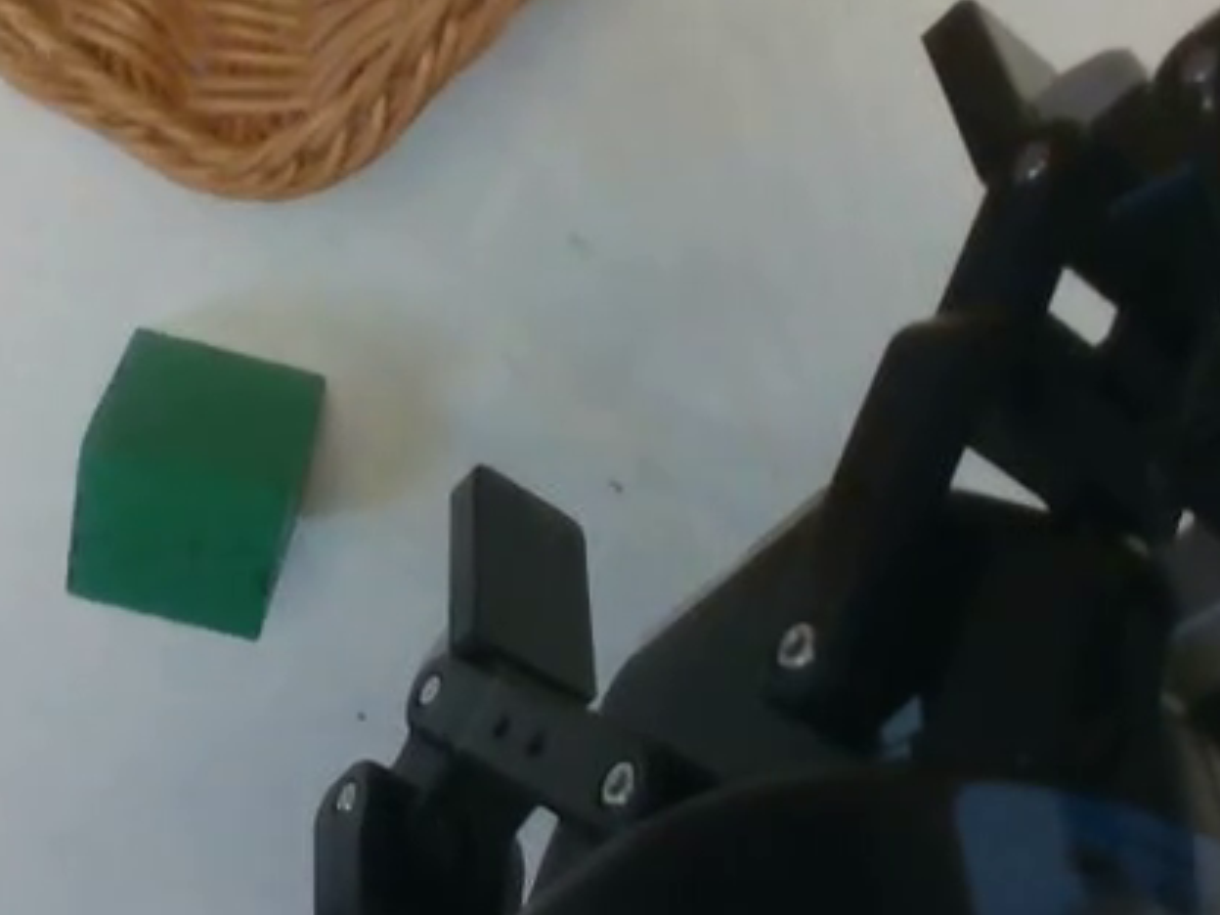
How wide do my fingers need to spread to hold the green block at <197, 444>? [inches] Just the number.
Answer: 2.0
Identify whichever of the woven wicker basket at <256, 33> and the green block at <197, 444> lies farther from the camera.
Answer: green block
